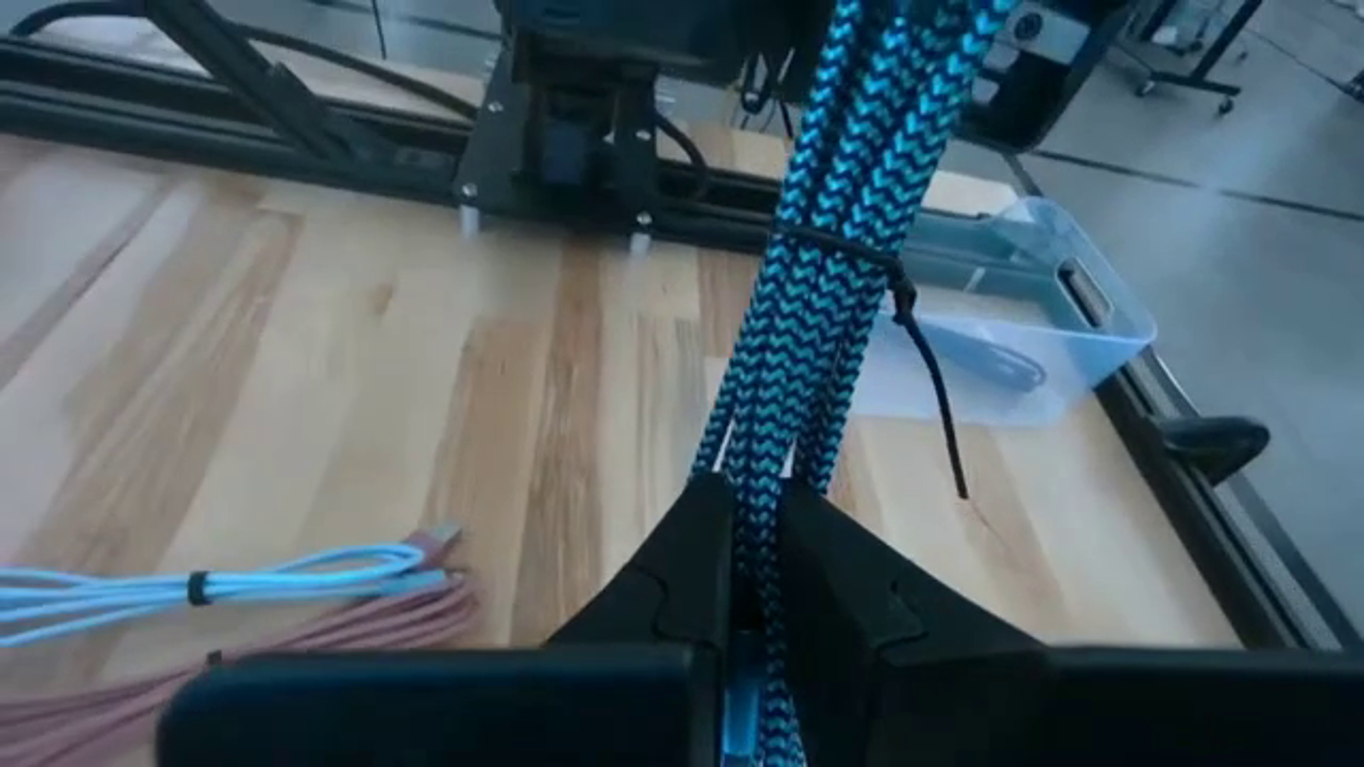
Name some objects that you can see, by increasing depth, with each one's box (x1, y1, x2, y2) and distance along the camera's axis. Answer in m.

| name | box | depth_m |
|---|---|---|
| light blue cable bundle | [693, 0, 1017, 765] | 0.089 |
| pink cable bundle | [0, 533, 480, 767] | 0.207 |
| light blue cable bundle | [0, 543, 448, 648] | 0.223 |
| clear plastic bin | [852, 198, 1155, 426] | 0.492 |

